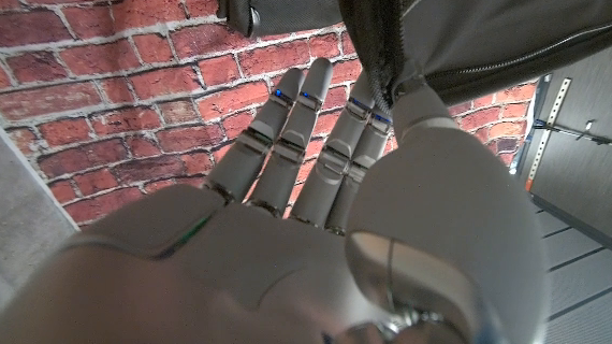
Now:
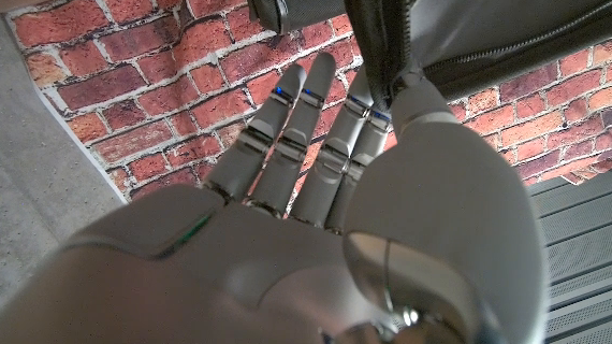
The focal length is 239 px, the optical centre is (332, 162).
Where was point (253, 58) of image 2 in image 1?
[208, 38]
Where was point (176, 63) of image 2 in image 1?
[115, 24]
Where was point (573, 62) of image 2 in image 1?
[483, 98]
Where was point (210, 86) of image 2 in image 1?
[156, 57]
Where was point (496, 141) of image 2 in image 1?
hidden
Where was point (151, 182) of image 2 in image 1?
[68, 149]
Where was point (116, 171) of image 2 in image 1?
[20, 131]
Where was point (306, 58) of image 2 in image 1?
[264, 49]
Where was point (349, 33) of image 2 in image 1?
[309, 35]
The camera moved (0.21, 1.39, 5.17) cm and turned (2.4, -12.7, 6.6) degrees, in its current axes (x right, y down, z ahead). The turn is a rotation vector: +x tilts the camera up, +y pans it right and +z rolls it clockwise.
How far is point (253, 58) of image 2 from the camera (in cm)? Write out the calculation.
In image 1: (208, 38)
Lens distortion: small, but non-square pixels can throw off triangulation
Estimated depth ≈ 57.0 cm
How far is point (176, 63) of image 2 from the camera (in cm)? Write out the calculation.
In image 1: (115, 24)
Lens distortion: small, but non-square pixels can throw off triangulation
Estimated depth ≈ 60.6 cm
